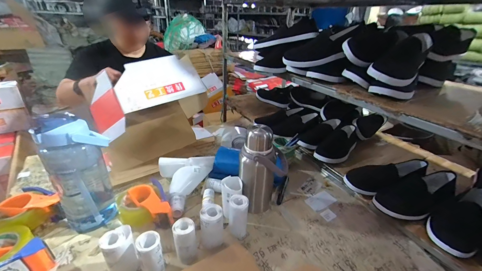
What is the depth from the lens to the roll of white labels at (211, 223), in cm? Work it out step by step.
Opposite edges: (211, 203), (213, 248)
Physical size across the line of sight ≈ 10.0 cm
Size in pixels = √((213 − 211)² + (248 − 203)²) = 45 px
Focal length ≈ 220 px
Depth = focal length × physical size / size in pixels = 220 × 10.0 / 45 = 48.9 cm
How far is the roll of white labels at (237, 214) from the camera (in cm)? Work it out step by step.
Opposite edges: (238, 194), (238, 239)
Physical size across the line of sight ≈ 10.7 cm
Size in pixels = 239 − 194 = 45 px
Depth = focal length × physical size / size in pixels = 220 × 10.7 / 45 = 52.3 cm
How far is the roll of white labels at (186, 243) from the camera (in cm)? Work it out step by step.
Opposite edges: (181, 217), (189, 264)
Physical size across the line of sight ≈ 9.9 cm
Size in pixels = √((189 − 181)² + (264 − 217)²) = 48 px
Depth = focal length × physical size / size in pixels = 220 × 9.9 / 48 = 45.4 cm
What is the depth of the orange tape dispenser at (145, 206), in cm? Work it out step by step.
Opposite edges: (117, 203), (169, 203)
Physical size across the line of sight ≈ 13.2 cm
Size in pixels = 169 − 117 = 52 px
Depth = focal length × physical size / size in pixels = 220 × 13.2 / 52 = 55.8 cm
